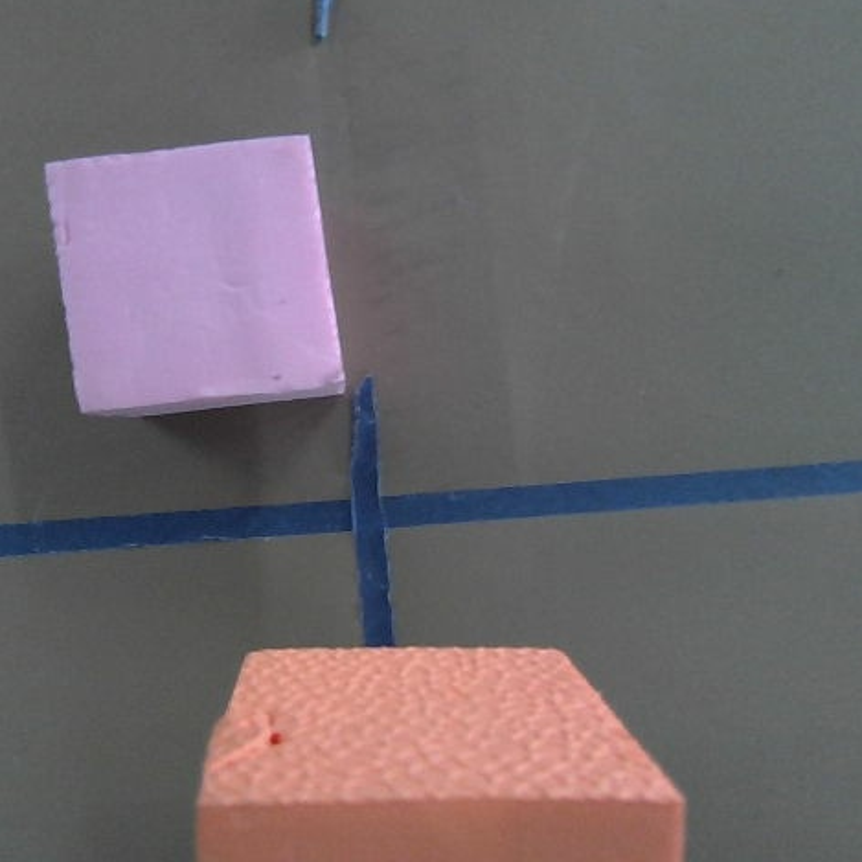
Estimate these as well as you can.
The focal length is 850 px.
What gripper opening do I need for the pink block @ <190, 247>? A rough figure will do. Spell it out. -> Six centimetres
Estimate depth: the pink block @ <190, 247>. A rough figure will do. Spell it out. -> Twenty centimetres
